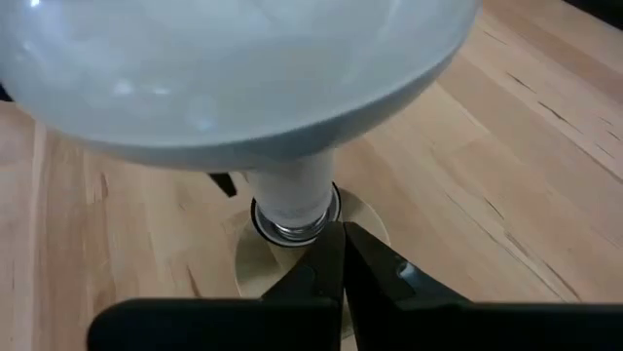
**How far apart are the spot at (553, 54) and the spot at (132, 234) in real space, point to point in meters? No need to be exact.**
0.39

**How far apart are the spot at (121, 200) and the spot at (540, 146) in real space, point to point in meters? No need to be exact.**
0.32

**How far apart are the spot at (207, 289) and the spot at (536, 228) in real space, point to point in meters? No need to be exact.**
0.21

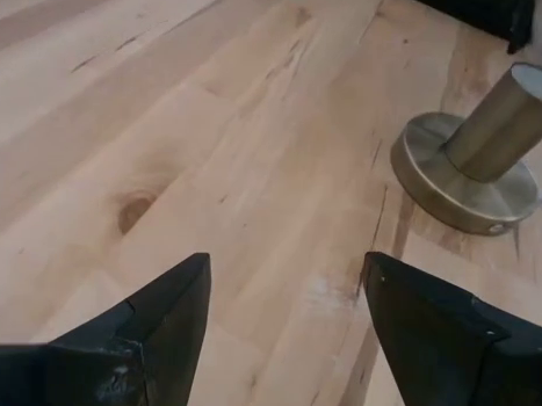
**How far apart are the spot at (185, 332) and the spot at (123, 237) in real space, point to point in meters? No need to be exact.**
0.11

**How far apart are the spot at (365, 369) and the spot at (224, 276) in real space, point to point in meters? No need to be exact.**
0.08

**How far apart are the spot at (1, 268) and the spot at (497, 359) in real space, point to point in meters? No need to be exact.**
0.18

